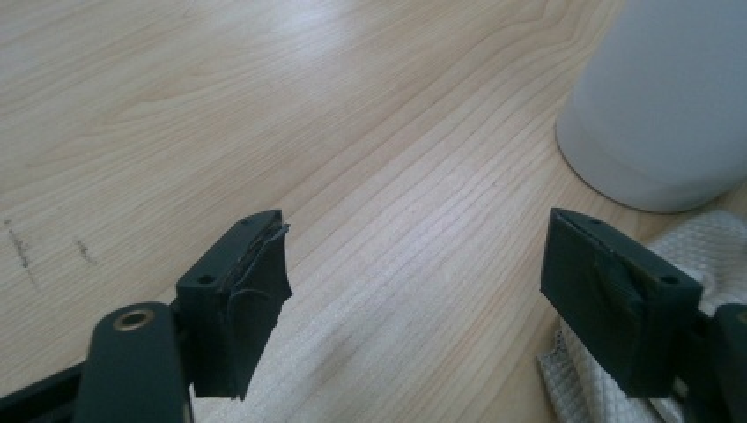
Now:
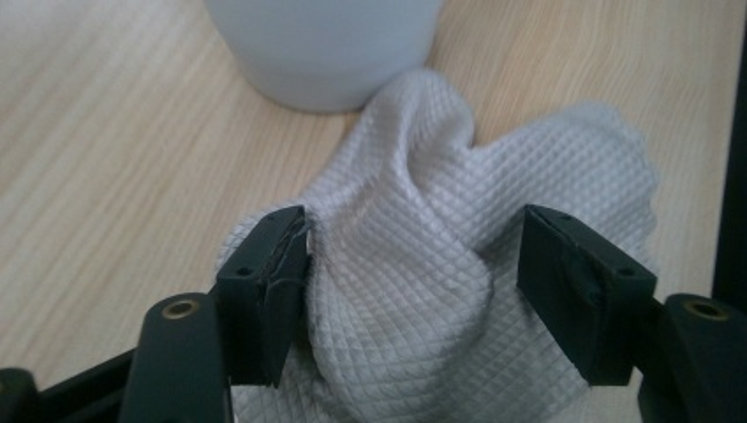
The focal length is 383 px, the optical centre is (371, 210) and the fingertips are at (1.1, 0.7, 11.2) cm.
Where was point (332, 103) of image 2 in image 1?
[637, 200]
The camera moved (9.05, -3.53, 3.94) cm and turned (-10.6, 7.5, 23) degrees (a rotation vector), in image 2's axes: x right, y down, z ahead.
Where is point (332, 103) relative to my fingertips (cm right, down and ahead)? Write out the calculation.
Match in image 1: (637, 200)
Lens distortion: small
Corrected for the turn = (637, 200) rotated by (10.6, -7.5, -23) degrees = (542, 42)
Parallax in x = 542 − 332 = 210 px
Pixels from centre = 542 − 371 = 171 px
Depth = (focal length × move right − pixels from centre × move ahead) ÷ parallax = (383 × 9.05 − 171 × 3.94) ÷ 210 = (3466.15 − 673.74) ÷ 210 = 2792.41 ÷ 210 = 13.3 cm
Right of the camera = (x − centre x) × depth ÷ focal length = (332 − 371) × 13.3 ÷ 383 = -1.4 cm
Down from the camera = (y − centre y) × depth ÷ focal length = (103 − 210) × 13.3 ÷ 383 = -3.7 cm
Offset = (right, down, depth) − fingertips = (-1.4, -3.7, 13.3) − (1.1, 0.7, 11.2) = (-2.5, -4.4, 2.1) cm
Between the fingers? no
